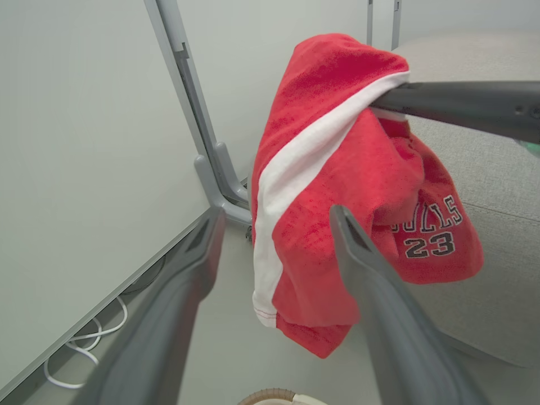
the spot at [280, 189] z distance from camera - 5.9in
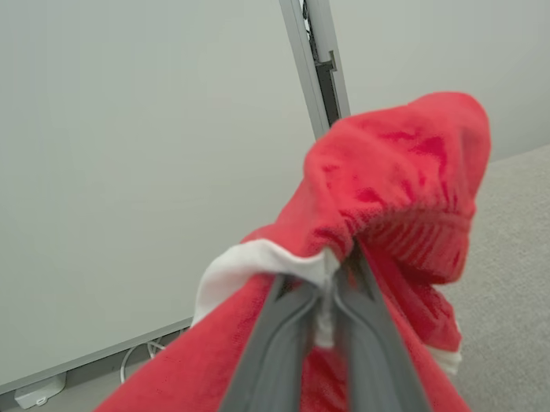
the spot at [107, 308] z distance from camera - 31.3in
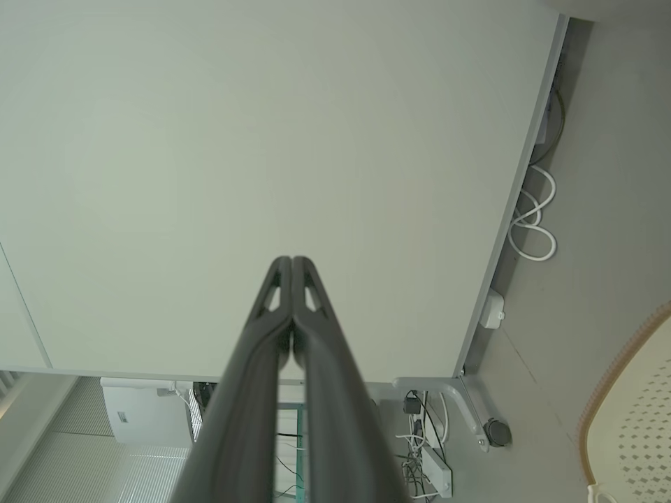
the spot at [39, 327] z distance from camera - 32.9in
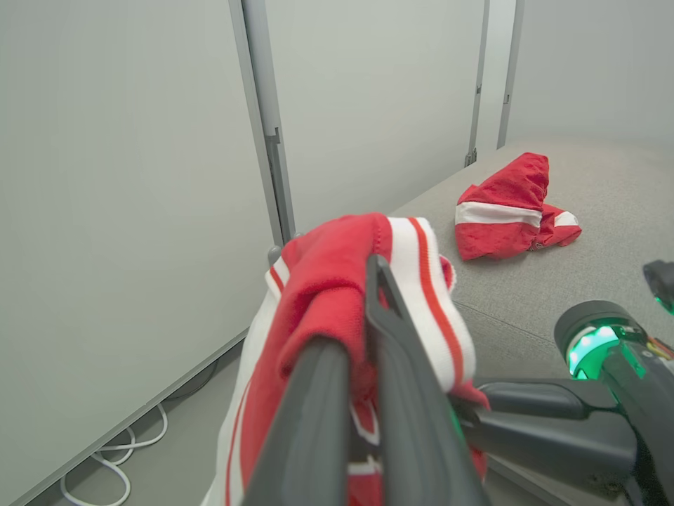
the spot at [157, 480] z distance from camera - 25.3in
